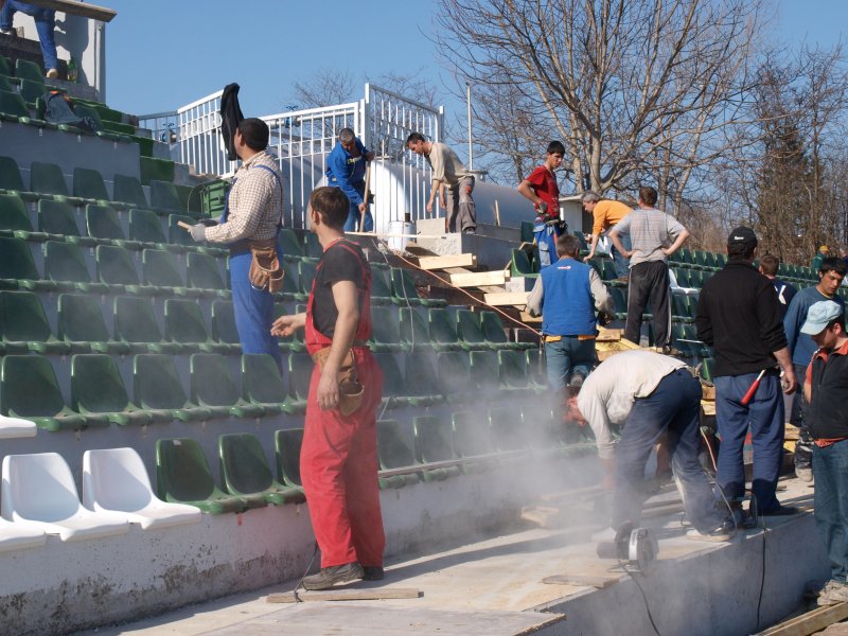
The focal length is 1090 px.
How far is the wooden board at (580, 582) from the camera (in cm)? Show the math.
Edges: (542, 578), (614, 583)
True size ≈ 32.4 cm
Size in the image = √((614 - 542)² + (583 - 578)²) = 72 px
Depth = focal length × true size / size in the image = 1090 × 32.4 / 72 = 490.5 cm
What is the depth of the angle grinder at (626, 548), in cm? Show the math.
Edges: (595, 548), (658, 548)
True size ≈ 30.0 cm
Size in the image = 658 - 595 = 63 px
Depth = focal length × true size / size in the image = 1090 × 30.0 / 63 = 519.0 cm
